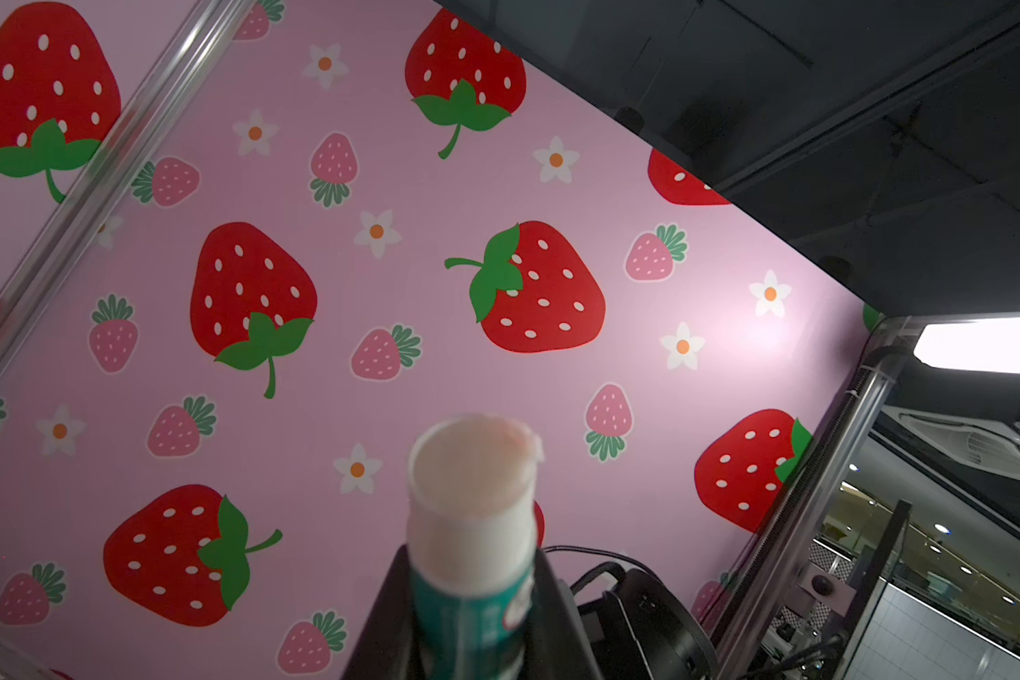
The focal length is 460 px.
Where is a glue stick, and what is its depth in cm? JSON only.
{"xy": [497, 518], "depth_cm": 6.4}
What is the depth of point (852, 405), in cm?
62.5
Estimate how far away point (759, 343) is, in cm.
64.0
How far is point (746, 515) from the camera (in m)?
0.628
